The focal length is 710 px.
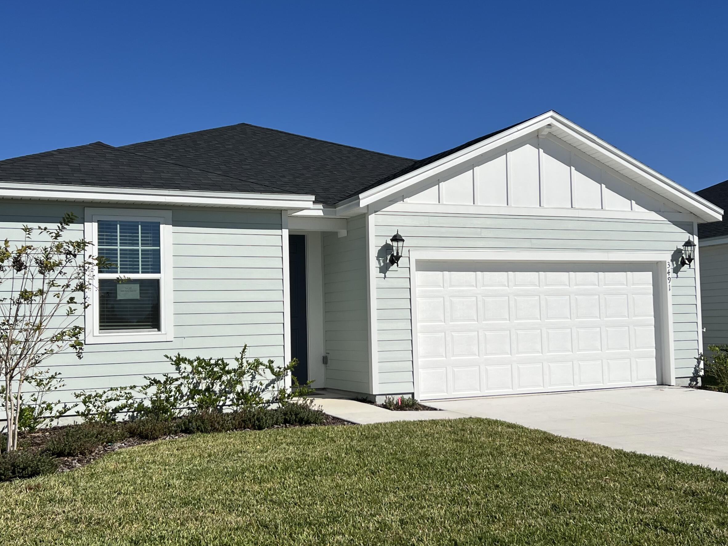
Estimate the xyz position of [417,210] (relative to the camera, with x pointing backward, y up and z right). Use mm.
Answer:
(-11604, 1020, 862)

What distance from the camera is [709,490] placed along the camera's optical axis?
5.81 metres

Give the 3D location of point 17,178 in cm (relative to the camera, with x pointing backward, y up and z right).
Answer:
(-896, 121, -443)

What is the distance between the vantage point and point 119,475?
6.45 meters

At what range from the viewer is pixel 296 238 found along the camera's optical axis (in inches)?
505

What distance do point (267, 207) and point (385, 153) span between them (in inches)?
255

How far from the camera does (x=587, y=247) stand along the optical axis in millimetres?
12733

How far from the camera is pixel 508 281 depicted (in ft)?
40.2

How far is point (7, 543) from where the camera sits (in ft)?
14.9

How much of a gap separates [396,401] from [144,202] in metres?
4.84

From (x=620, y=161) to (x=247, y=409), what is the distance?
7819 mm

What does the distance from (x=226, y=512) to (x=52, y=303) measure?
5.16 m

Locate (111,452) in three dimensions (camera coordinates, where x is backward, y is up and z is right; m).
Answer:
(-7.69, -1.96, -2.77)

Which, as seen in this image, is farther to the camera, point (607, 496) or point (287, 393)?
point (287, 393)

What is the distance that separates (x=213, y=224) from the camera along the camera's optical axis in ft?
33.2

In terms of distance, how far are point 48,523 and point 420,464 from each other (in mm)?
3289

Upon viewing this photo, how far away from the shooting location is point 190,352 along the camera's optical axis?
988cm

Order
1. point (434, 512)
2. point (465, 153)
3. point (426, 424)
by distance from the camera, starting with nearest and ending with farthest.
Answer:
point (434, 512) < point (426, 424) < point (465, 153)

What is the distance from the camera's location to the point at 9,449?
283 inches

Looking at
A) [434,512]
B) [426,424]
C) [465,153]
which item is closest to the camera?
[434,512]

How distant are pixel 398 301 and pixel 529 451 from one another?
14.4ft

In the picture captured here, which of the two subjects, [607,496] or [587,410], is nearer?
[607,496]

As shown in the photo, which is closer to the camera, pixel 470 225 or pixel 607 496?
pixel 607 496
